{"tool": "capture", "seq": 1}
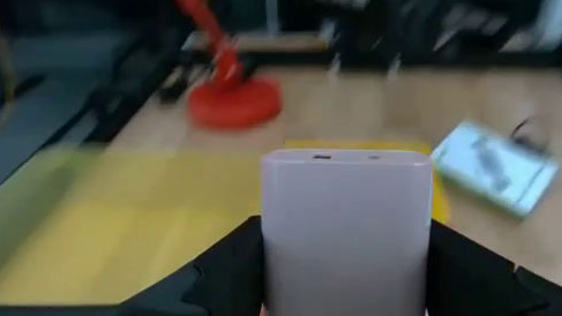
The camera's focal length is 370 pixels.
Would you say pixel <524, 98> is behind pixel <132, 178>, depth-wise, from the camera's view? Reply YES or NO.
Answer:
YES
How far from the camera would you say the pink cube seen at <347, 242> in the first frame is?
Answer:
about 8.1 cm
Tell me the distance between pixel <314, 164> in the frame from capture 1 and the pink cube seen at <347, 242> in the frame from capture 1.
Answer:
about 1.9 cm
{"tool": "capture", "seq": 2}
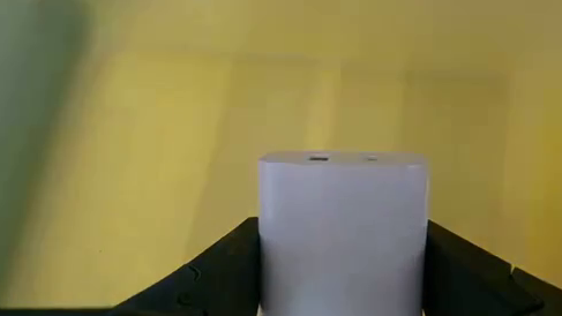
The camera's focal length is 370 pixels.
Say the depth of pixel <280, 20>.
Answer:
about 18.9 cm
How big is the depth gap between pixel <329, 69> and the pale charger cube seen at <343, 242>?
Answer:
about 10.9 cm
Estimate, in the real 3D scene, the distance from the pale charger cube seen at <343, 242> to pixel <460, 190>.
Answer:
about 10.2 cm
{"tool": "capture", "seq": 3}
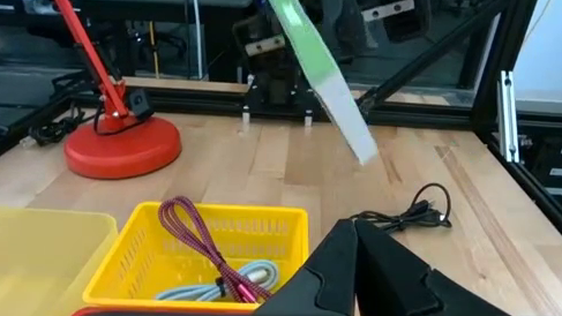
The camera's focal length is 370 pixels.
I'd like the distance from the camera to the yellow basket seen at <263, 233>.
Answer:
about 35.0 cm
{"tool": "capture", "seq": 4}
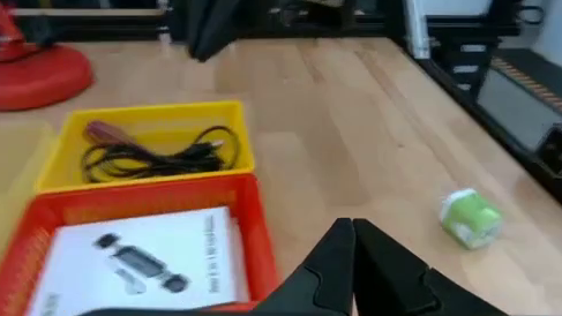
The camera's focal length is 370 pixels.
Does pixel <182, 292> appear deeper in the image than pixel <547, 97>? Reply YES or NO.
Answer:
NO
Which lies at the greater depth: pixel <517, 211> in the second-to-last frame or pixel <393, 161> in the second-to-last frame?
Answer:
pixel <393, 161> in the second-to-last frame
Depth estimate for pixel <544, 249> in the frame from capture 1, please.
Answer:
about 32.7 cm
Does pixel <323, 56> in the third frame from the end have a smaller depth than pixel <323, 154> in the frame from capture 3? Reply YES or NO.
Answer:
YES
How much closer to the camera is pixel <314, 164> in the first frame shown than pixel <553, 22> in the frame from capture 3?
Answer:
256.4 cm
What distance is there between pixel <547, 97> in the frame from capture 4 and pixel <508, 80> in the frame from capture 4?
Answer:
about 30.0 cm
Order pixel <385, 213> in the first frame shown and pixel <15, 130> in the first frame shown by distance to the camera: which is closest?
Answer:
pixel <385, 213> in the first frame shown
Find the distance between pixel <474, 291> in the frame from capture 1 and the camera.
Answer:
about 6.8 cm
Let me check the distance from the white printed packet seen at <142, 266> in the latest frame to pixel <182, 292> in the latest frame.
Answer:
about 3.5 cm
